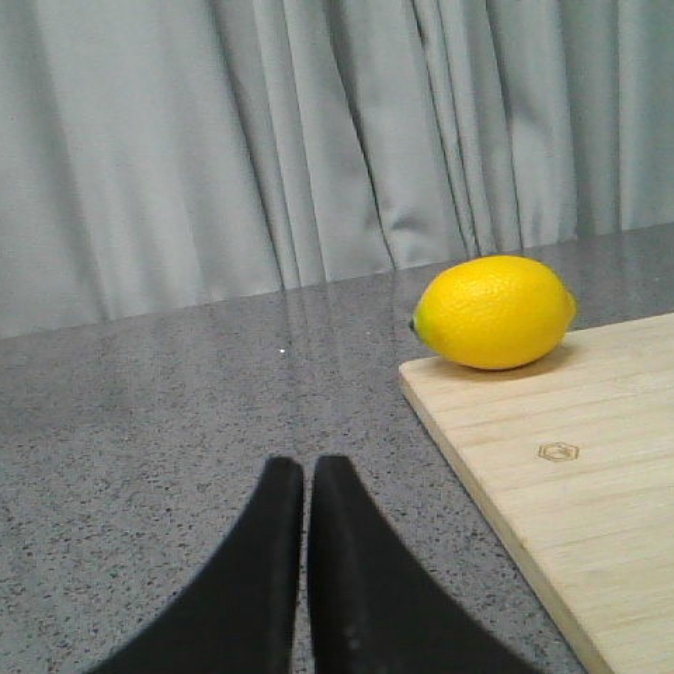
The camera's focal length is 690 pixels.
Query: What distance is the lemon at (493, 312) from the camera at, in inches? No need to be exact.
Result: 15
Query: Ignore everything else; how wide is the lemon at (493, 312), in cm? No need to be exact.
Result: 9
